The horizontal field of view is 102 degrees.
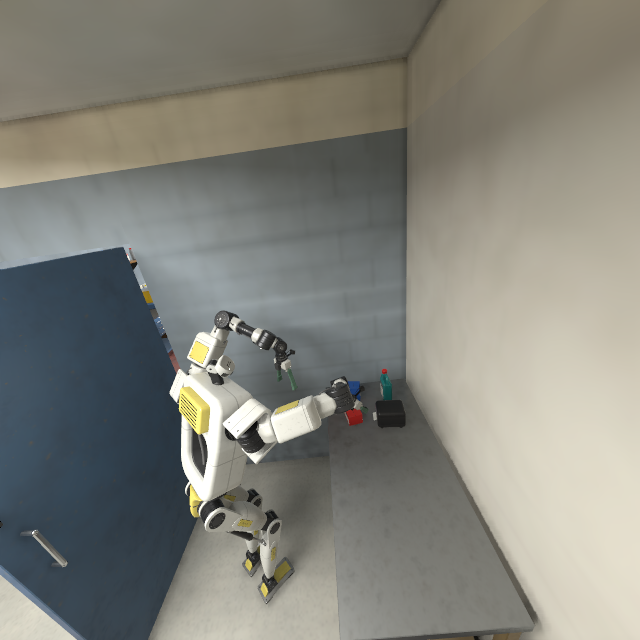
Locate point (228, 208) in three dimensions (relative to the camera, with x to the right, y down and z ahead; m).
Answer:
(-0.564, -0.687, 1.581)

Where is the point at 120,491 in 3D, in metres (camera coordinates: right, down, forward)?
(-1.095, 0.941, 1.409)

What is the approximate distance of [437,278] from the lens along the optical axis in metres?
1.289

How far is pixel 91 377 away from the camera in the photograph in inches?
51.88

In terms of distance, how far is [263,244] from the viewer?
5.474 feet

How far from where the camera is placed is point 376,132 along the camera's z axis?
1.441m

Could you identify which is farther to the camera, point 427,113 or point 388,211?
point 388,211

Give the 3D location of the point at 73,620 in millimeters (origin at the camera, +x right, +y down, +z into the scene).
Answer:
(-1074, 1309, 1118)

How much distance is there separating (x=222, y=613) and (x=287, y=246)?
2284 millimetres

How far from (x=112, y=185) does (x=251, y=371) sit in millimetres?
1486

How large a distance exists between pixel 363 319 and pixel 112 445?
1675 millimetres

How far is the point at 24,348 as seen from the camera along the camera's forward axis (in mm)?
1052

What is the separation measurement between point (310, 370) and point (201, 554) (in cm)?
150.8

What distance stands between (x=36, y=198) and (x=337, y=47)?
189.0 centimetres

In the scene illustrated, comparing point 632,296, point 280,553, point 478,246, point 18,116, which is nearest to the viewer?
point 632,296

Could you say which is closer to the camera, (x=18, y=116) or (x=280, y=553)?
(x=18, y=116)

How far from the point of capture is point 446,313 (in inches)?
48.77

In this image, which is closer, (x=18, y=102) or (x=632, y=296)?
(x=632, y=296)

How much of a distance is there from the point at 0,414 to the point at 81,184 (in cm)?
130.1

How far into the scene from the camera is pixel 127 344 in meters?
1.563

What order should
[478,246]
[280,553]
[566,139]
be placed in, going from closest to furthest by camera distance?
[566,139]
[478,246]
[280,553]

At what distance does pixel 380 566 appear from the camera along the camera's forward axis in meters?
0.990

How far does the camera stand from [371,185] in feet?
5.067
